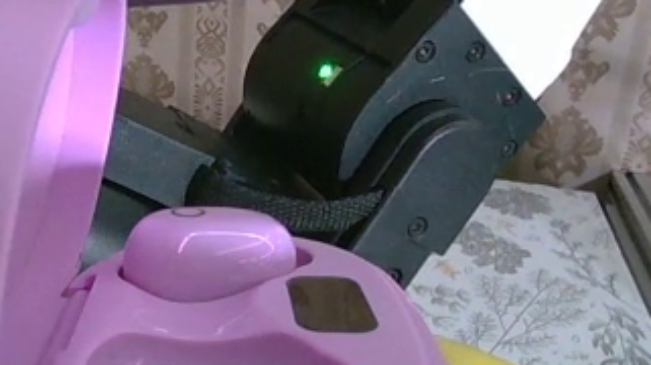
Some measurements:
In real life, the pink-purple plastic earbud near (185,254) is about 1.9cm long.
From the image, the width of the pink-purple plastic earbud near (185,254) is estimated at 1.0cm.
